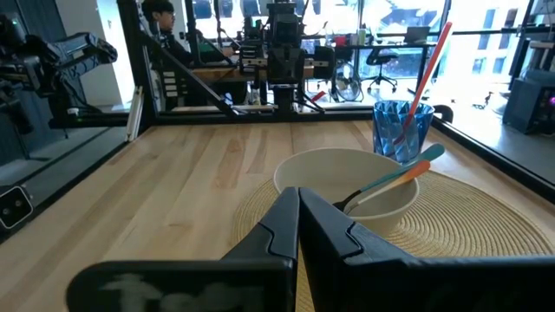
Q: I want to know how far pixel 243,215 is from the camera. No need to be exact.
A: 15 in.
Q: Between pixel 421,88 and pixel 472,68, what's the distance? No need to be exact.
A: 183 in.
Q: Give me the depth of pixel 421,88. No need to be exact.
A: 14 in.
Q: State how much farther from the camera pixel 540,42 is than pixel 316,247. No need to be exact.
A: 112 in.
Q: Along the viewing direction, how far away is pixel 495,29? No need to be exact.
A: 148 in.
